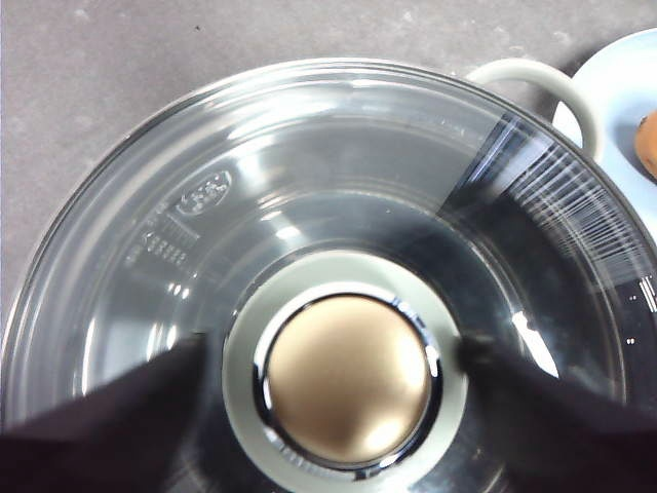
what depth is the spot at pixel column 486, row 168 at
Approx. 19 centimetres.
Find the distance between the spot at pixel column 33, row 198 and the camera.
Approx. 33 centimetres.
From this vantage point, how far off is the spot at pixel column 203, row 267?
Approx. 20 centimetres.
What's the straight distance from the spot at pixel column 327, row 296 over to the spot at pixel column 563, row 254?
Approx. 12 centimetres.
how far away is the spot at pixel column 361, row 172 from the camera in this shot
Approx. 20 centimetres.
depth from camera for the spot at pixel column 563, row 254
Approx. 19 centimetres.
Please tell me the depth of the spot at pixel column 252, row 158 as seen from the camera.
Approx. 19 centimetres.
